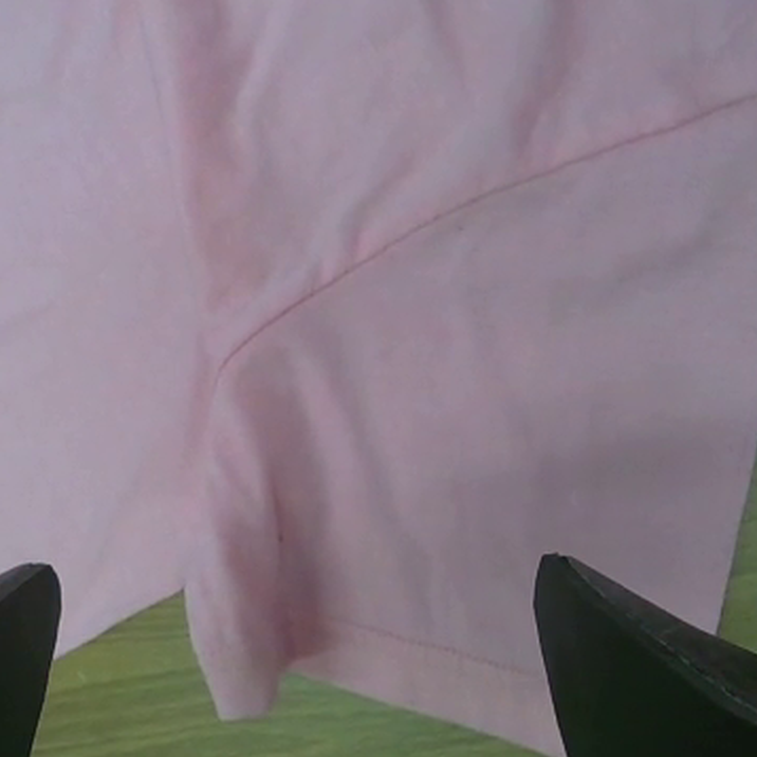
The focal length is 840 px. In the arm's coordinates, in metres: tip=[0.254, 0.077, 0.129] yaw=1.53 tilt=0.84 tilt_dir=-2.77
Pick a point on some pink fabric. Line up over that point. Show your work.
Pink fabric: pixel (311, 294)
Going straight down, the gripper lands at: (456, 495)
Error right in the picture ≈ -0.044 m
Error up in the picture ≈ 0.059 m
Picture right, in the arm's axes = (cos(yaw), sin(yaw)) = (cos(1.53), sin(1.53)) = (0.041, 0.999)
Picture up, in the arm's axes = (-sin(yaw), cos(yaw)) = (-0.999, 0.041)
Move = error right × picture right + error up × picture up = -0.044 × (0.041, 0.999) + 0.059 × (-0.999, 0.041) = (-0.061, -0.042) m
Target = tip + move = (0.254, 0.077) + (-0.061, -0.042) = (0.193, 0.035) m
Length of the move = √((-0.061)² + (-0.042)²) = 0.074 m
Lined up already (within 0.02 m)? 0.074 ≥ 0.02, so no
